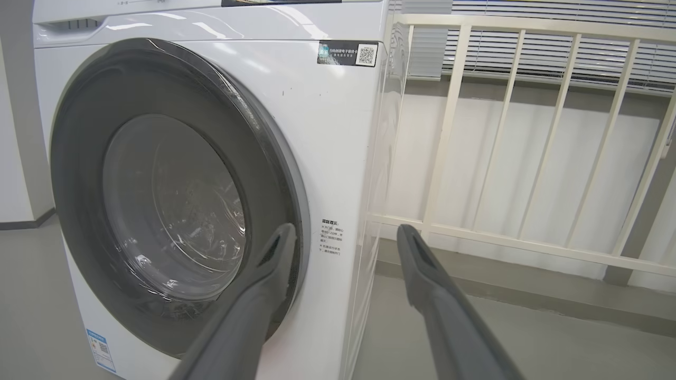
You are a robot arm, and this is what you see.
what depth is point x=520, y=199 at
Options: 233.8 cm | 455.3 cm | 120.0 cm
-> 120.0 cm
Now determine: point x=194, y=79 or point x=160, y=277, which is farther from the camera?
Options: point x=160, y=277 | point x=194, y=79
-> point x=160, y=277
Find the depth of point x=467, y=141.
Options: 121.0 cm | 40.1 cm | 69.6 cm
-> 121.0 cm
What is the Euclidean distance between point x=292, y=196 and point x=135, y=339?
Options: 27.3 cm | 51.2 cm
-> 51.2 cm
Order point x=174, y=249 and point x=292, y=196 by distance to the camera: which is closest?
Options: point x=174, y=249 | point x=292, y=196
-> point x=292, y=196
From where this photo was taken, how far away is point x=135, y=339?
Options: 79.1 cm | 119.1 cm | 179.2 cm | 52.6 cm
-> 52.6 cm
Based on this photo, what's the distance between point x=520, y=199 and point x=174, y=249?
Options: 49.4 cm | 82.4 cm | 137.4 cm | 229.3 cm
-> 137.4 cm
